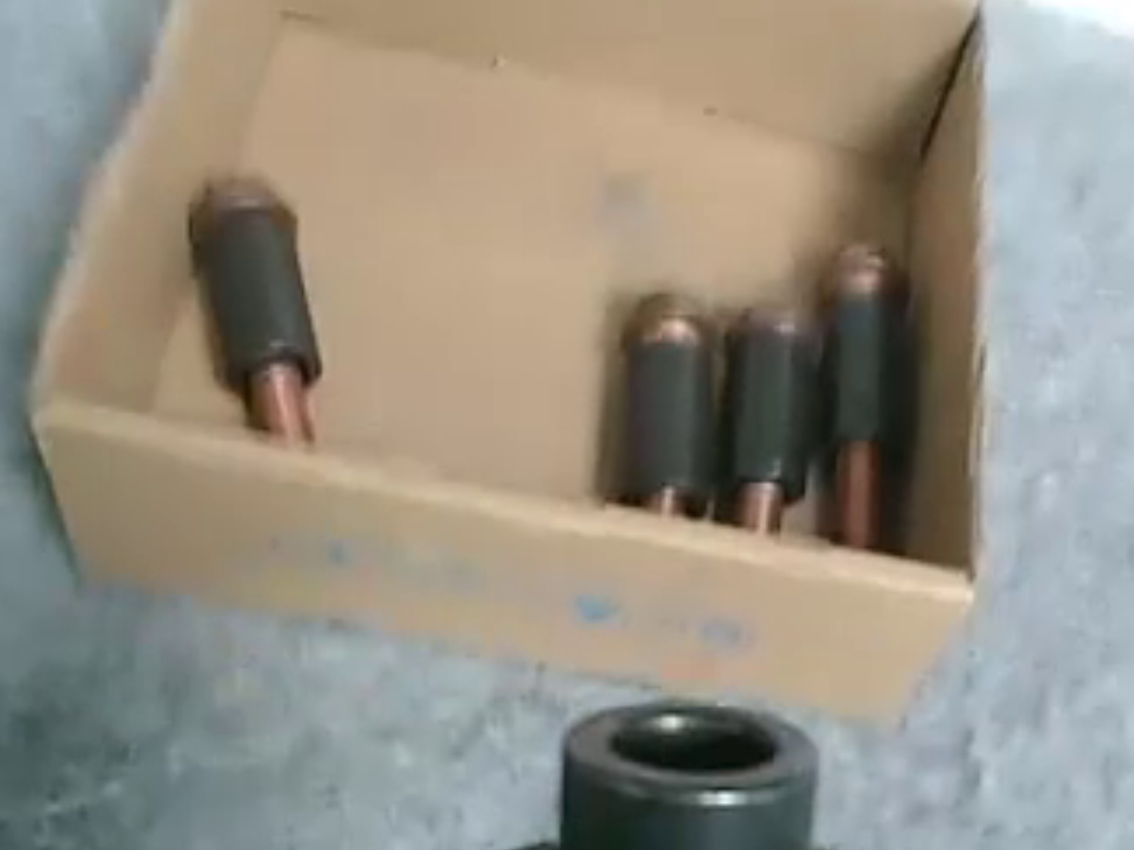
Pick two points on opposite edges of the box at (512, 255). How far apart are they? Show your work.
True span ≈ 15.7 cm
Endpoints: (97, 176), (977, 344)
Span in pixels = √((977 - 97)² + (344 - 176)²) = 896 px
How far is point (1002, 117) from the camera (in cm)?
39.6
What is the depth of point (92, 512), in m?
0.261
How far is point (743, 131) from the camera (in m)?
0.369
